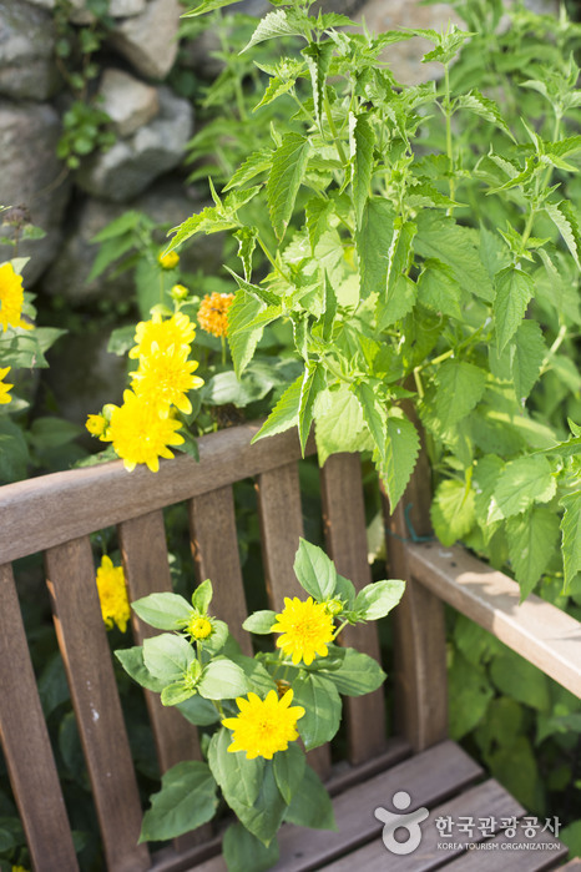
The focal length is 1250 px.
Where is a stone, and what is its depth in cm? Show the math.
Position in the image: (141, 152)
Edges: (91, 193), (192, 109)
Apparent span = sqrt((192 - 91)^2 + (193 - 109)^2) = 131 px
Real span: about 20.0 cm
Depth = focal length * real span / apparent span = 1250 * 20.0 / 131 = 190.8 cm
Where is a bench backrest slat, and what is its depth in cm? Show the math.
Position in the image: (360, 574)
Edges: (338, 454), (368, 759)
Apparent span = sqrt((368 - 338)^2 + (759 - 454)^2) = 306 px
Real span: about 35.1 cm
Depth = focal length * real span / apparent span = 1250 * 35.1 / 306 = 143.4 cm
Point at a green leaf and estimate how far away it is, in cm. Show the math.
Position in the image: (360, 161)
Edges: (359, 227), (362, 114)
Apparent span = sqrt((362 - 359)^2 + (227 - 114)^2) = 113 px
Real span: about 10.2 cm
Depth = focal length * real span / apparent span = 1250 * 10.2 / 113 = 112.8 cm
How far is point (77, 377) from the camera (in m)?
2.019
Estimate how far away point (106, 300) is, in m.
2.001
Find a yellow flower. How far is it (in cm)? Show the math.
Position in the image: (263, 725)
Edges: (228, 747), (301, 706)
Apparent span = sqrt((301 - 228)^2 + (747 - 706)^2) = 84 px
Real span: about 7.9 cm
Depth = focal length * real span / apparent span = 1250 * 7.9 / 84 = 117.6 cm
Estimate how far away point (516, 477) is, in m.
1.260
